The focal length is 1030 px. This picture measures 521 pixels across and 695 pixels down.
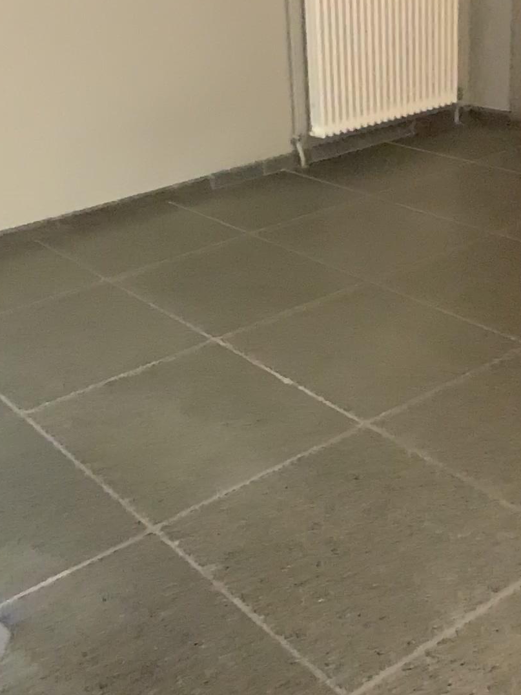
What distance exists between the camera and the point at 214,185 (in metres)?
4.81

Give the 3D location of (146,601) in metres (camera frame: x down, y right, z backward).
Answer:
(0.53, -0.24, -2.22)

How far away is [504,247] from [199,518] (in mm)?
1921

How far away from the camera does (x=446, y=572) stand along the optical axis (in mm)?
2237

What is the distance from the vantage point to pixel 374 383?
2999 mm

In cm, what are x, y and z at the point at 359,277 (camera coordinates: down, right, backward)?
(-25, 36, -371)

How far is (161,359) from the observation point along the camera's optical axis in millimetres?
3233

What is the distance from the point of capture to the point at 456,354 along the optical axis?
3.12 metres

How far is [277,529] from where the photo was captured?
242cm

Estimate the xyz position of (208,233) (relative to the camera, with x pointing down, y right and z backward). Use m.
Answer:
(-0.47, -0.21, -4.25)

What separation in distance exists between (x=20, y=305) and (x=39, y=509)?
4.27 feet

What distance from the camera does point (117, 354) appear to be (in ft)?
10.8

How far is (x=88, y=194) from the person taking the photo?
448cm

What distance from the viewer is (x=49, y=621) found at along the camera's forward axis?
7.19ft
